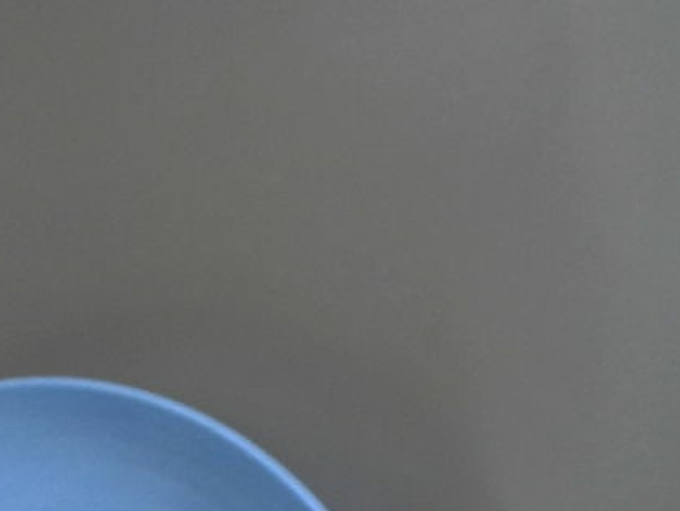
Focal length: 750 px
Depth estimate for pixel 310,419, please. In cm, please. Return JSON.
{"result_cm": 24.5}
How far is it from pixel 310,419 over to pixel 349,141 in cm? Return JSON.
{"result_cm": 9.2}
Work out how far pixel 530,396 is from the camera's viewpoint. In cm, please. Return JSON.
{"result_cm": 23.8}
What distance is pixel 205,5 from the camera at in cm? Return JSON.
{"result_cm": 25.6}
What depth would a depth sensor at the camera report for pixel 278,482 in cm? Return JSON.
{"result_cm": 22.8}
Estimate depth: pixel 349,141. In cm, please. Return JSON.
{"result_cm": 24.8}
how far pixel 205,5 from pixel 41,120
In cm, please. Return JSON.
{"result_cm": 7.0}
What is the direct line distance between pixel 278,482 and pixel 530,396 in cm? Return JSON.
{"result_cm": 8.3}
